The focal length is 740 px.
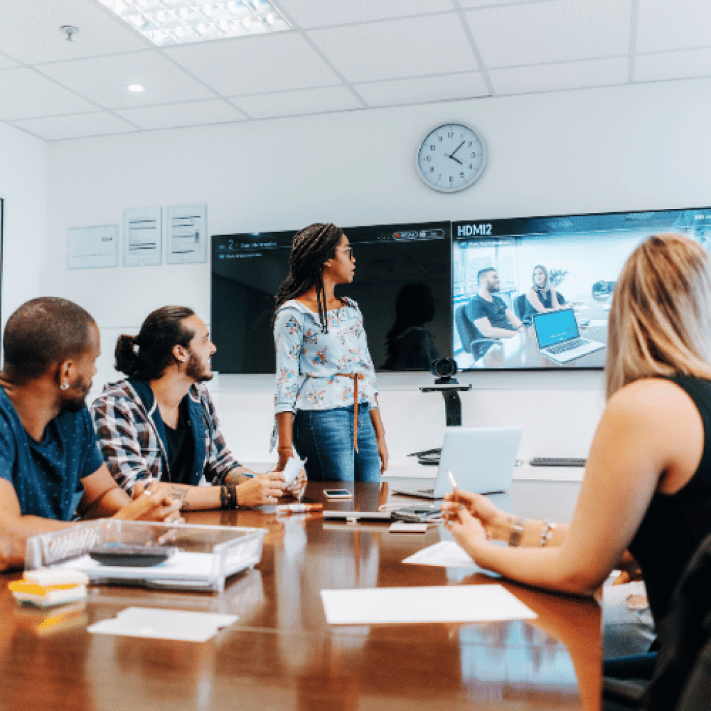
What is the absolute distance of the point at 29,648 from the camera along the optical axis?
836 mm

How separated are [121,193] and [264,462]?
1.90 metres

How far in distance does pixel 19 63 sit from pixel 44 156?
113cm

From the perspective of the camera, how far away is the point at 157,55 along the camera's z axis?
350 centimetres

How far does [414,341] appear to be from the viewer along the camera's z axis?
3.95 meters

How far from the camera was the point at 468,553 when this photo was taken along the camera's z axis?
1.22 metres

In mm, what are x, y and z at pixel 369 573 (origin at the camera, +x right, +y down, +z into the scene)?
(22, 354, 1196)

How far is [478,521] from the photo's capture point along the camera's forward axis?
1293 millimetres

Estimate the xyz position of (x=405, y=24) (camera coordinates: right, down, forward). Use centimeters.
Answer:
(22, -144, 319)

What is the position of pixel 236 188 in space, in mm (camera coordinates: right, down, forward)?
(-701, -983, 4328)

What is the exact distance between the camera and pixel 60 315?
59.2 inches

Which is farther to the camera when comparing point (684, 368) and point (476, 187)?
point (476, 187)

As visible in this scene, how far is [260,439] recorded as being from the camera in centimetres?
421

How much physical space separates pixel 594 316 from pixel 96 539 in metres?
3.08

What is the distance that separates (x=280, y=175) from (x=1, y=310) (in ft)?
6.00

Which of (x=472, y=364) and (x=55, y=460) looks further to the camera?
(x=472, y=364)

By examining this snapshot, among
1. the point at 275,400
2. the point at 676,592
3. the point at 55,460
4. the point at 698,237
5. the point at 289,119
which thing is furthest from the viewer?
the point at 289,119

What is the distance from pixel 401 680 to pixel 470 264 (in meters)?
3.30

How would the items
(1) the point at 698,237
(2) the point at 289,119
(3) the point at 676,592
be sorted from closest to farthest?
(3) the point at 676,592 < (1) the point at 698,237 < (2) the point at 289,119

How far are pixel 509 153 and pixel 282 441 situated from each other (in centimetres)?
224

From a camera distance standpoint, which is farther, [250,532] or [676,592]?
[250,532]

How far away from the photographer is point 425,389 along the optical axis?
12.3ft

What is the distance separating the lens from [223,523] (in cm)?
160
